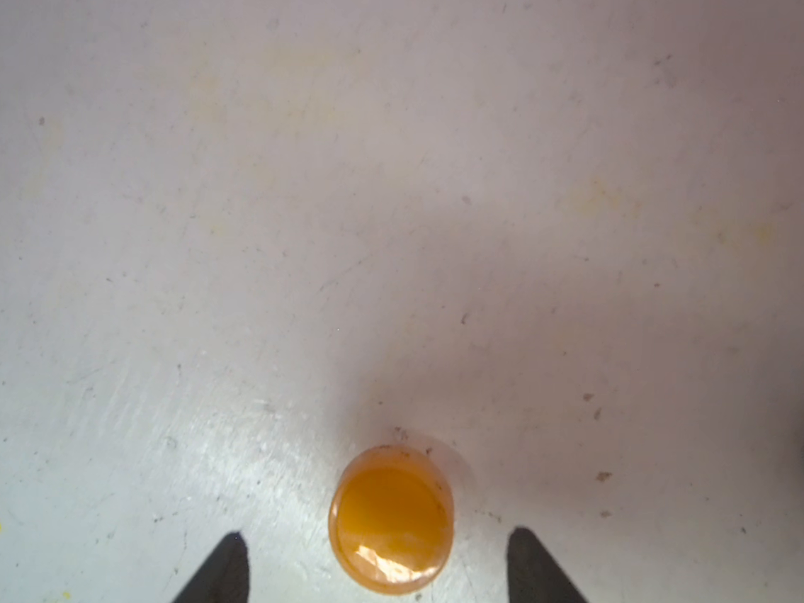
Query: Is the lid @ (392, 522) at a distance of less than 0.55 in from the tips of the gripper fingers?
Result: No
